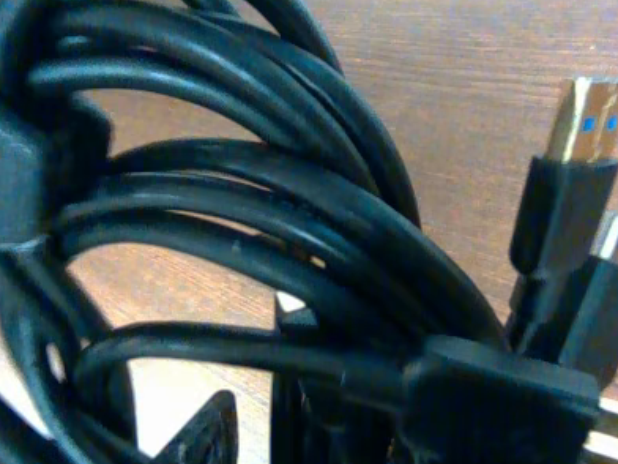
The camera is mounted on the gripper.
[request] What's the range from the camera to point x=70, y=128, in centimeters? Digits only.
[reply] 7.4
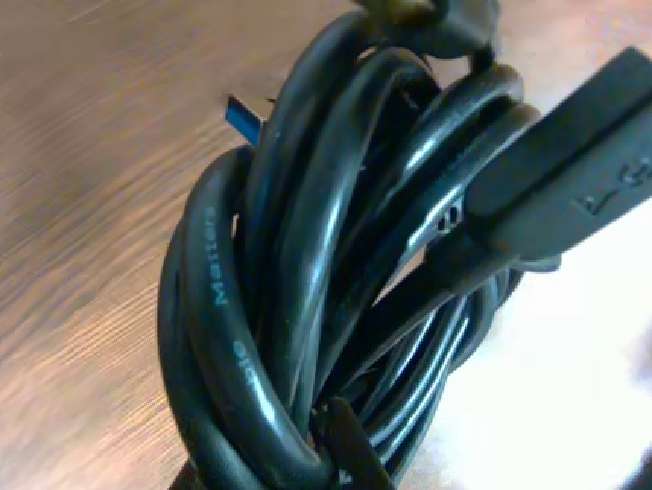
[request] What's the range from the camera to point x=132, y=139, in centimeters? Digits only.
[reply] 22.2
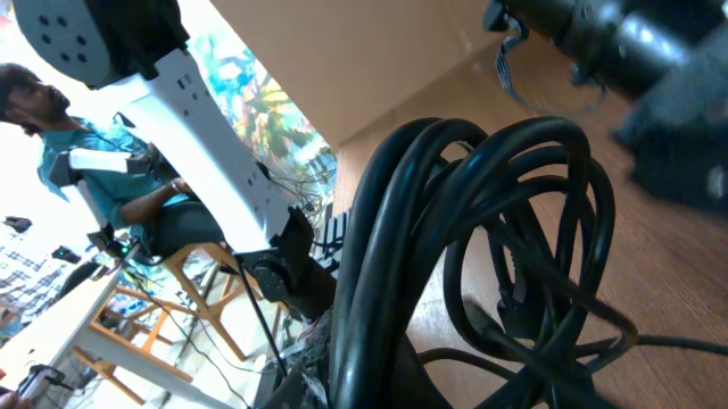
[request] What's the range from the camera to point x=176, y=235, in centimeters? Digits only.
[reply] 160.2
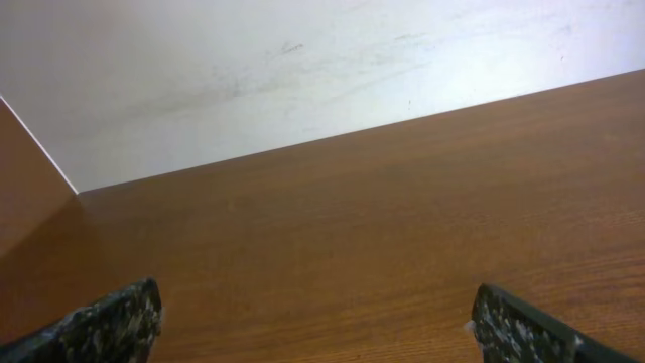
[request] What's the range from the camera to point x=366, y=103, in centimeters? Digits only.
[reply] 59.0
